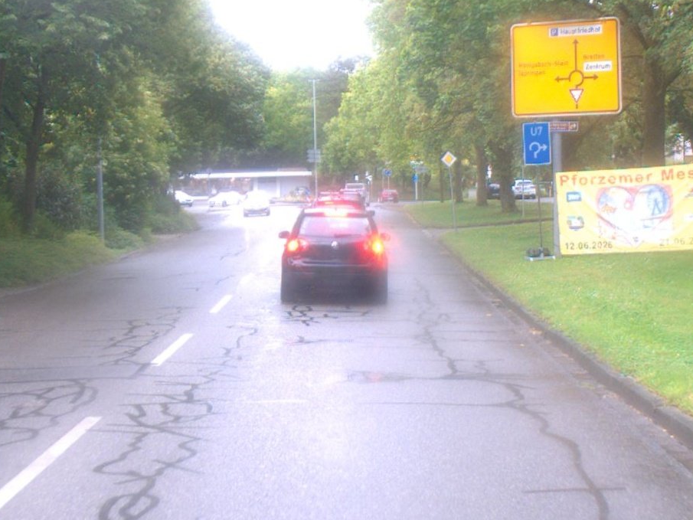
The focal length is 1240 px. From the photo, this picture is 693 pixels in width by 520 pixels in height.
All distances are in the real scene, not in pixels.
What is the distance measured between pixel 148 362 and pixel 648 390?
5051mm

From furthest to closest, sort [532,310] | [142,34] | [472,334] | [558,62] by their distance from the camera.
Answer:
[558,62] → [142,34] → [532,310] → [472,334]

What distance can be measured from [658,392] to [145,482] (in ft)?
15.1

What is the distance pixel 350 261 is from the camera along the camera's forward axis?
19.4 m

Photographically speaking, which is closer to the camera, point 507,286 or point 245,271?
point 507,286

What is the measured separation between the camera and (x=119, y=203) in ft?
145

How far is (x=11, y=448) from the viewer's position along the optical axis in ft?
26.3

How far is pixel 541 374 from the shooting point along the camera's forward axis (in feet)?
39.3

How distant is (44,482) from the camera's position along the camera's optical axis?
703cm

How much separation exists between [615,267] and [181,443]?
52.0 ft

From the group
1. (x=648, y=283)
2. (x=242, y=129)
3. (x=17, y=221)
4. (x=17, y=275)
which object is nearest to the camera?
(x=648, y=283)

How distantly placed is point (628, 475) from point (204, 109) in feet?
200

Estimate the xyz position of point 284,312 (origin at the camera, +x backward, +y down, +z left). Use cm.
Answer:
(-1885, 75, 94)

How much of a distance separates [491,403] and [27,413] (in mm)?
3654

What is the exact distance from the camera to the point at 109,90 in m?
32.2

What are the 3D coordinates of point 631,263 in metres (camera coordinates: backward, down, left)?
(-23.15, 0.07, -5.35)

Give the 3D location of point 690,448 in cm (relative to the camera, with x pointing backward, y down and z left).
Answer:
(-816, 118, -227)

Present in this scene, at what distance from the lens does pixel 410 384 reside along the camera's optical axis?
11.2m

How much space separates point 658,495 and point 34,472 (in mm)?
3581

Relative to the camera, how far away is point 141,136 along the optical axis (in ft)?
145

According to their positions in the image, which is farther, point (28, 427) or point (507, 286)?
point (507, 286)

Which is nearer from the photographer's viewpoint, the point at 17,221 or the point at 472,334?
the point at 472,334

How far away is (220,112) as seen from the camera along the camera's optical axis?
205 ft
